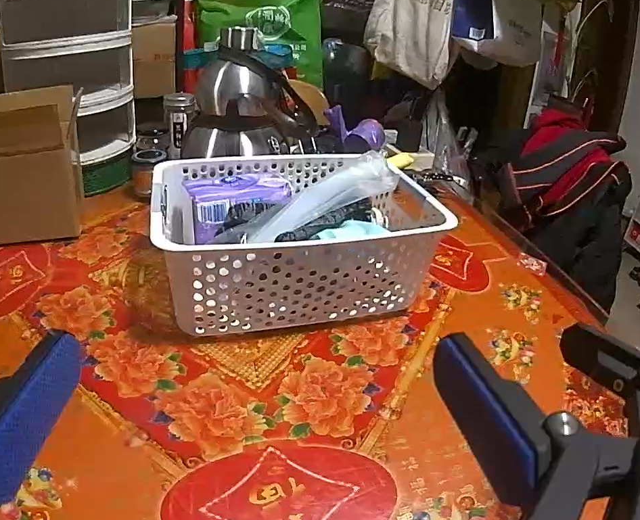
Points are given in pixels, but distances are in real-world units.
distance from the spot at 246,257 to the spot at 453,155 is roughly 841mm
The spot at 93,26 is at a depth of 485mm.
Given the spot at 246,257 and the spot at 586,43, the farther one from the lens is the spot at 586,43.
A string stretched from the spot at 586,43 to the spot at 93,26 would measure 2524mm.
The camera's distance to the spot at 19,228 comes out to 463mm.
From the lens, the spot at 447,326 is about 471mm away.
